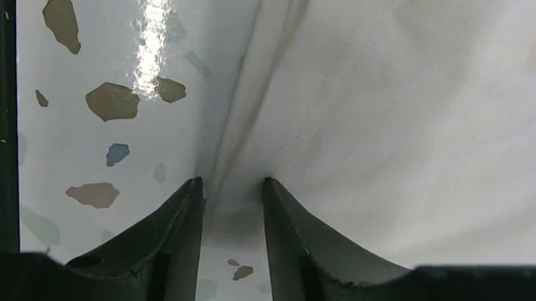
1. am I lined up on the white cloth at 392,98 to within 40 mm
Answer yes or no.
no
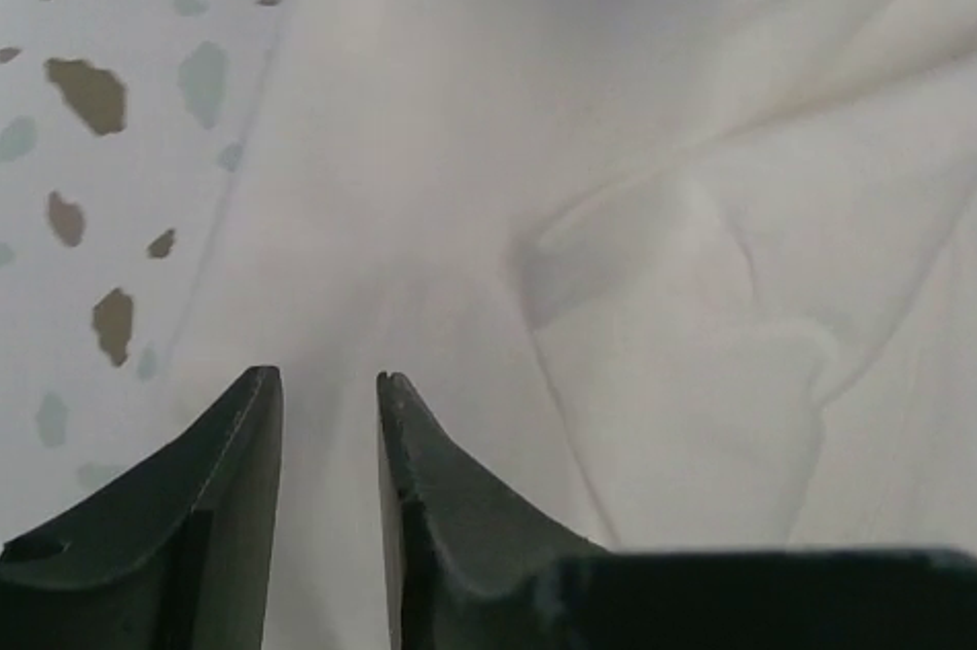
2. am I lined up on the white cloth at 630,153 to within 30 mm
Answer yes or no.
no
